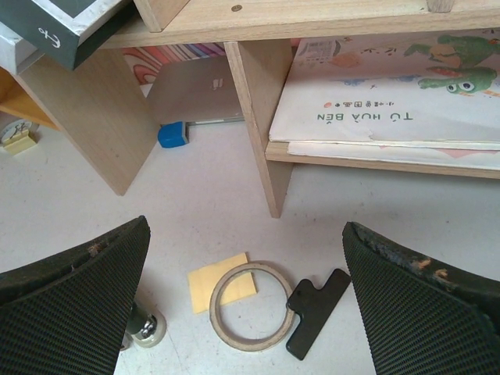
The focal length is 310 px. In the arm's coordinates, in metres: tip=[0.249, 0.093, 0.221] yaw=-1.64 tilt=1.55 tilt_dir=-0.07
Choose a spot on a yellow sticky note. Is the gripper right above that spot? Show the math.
Yellow sticky note: pixel (204, 279)
Where the gripper would land: (289, 335)
Error right in the picture ≈ -0.098 m
Error up in the picture ≈ 0.067 m
Picture right, in the arm's axes = (cos(yaw), sin(yaw)) = (cos(-1.64), sin(-1.64)) = (-0.069, -0.998)
Picture up, in the arm's axes = (-sin(yaw), cos(yaw)) = (0.998, -0.069)
Move = error right · picture right + error up · picture up = -0.098 · (-0.069, -0.998) + 0.067 · (0.998, -0.069) = (0.074, 0.093) m
Target = tip + move = (0.249, 0.093) + (0.074, 0.093) = (0.323, 0.186) m
Distance to move = √(0.074² + 0.093²) = 0.119 m
Lined up (within 0.02 m)? 0.119 ≥ 0.02, so no
